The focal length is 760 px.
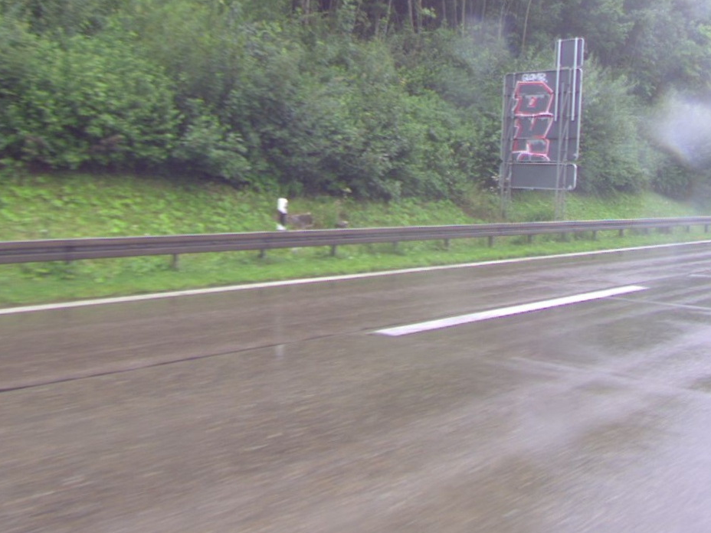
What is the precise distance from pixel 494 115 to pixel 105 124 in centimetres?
1751

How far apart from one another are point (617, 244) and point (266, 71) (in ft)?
36.4

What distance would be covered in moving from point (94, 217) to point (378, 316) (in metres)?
7.75

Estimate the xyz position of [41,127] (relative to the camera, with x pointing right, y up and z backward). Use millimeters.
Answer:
(-6510, 2764, -14887)

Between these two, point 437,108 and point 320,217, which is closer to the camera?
point 320,217

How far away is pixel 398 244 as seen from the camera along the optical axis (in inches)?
663

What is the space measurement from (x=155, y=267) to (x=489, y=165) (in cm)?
1826

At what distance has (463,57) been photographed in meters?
32.5

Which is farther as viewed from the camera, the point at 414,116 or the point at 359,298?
the point at 414,116

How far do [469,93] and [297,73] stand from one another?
880 cm

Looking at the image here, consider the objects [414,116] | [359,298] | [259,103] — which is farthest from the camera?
[414,116]

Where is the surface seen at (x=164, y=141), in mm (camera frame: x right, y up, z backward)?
(-4434, 2800, -17173)

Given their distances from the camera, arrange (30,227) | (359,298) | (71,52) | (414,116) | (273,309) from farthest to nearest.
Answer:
(414,116), (71,52), (30,227), (359,298), (273,309)

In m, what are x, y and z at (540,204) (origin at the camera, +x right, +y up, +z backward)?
(6.56, 2.24, -29.11)

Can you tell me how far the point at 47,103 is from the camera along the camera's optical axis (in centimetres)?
1470

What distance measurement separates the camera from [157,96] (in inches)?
658

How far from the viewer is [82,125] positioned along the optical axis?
15.6 metres

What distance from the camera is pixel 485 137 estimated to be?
1102 inches

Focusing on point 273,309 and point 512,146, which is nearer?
point 273,309

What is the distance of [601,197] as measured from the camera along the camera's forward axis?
33909 mm

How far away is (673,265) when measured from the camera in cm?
1776

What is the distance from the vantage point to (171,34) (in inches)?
721

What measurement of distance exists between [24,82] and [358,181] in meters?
9.85
